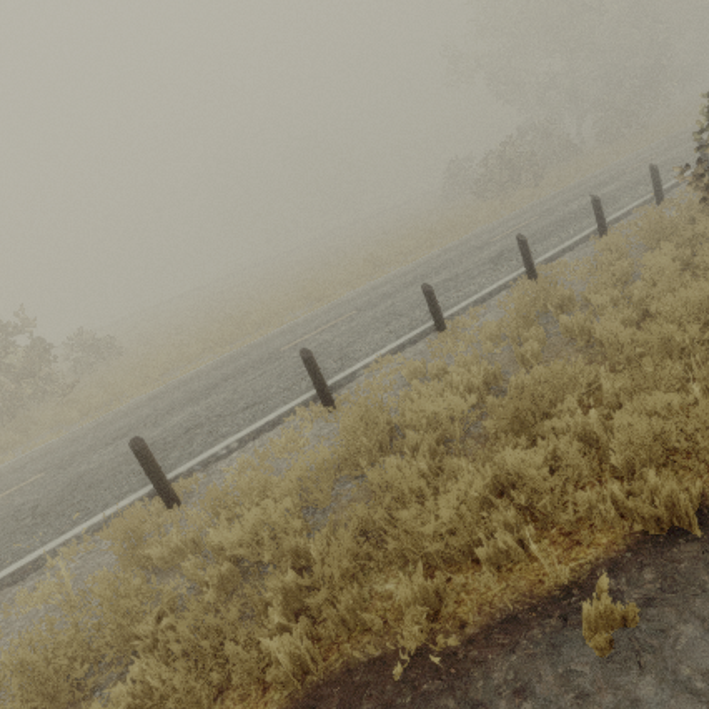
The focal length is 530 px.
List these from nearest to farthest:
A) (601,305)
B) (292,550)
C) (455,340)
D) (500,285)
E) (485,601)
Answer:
(485,601), (292,550), (601,305), (455,340), (500,285)

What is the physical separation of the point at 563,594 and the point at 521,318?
16.0 ft

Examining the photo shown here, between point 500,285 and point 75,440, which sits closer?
point 500,285

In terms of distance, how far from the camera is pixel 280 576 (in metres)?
4.47

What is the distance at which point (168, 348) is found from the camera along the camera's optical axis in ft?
66.1

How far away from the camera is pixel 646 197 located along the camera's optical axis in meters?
13.6

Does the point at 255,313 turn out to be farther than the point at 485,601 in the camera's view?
Yes

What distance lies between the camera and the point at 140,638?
456cm

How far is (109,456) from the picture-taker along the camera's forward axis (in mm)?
9896

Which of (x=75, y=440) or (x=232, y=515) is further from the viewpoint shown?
(x=75, y=440)

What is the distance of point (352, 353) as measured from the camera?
10.3 m

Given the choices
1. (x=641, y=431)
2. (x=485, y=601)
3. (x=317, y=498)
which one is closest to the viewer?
(x=485, y=601)

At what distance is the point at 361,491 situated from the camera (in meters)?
5.74

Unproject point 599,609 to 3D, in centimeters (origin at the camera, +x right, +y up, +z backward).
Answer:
(154, -159, -314)

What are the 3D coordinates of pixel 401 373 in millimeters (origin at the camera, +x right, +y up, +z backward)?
(755, -295, -8023)

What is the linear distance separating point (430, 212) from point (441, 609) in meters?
33.7

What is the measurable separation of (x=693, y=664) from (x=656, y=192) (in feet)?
41.5

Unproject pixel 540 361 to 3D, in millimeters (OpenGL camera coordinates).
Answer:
(2547, -104, -7014)

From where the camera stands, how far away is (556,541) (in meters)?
4.08

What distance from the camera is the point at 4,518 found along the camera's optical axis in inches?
352

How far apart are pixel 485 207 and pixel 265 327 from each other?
13170mm

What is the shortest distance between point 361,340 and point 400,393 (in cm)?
353
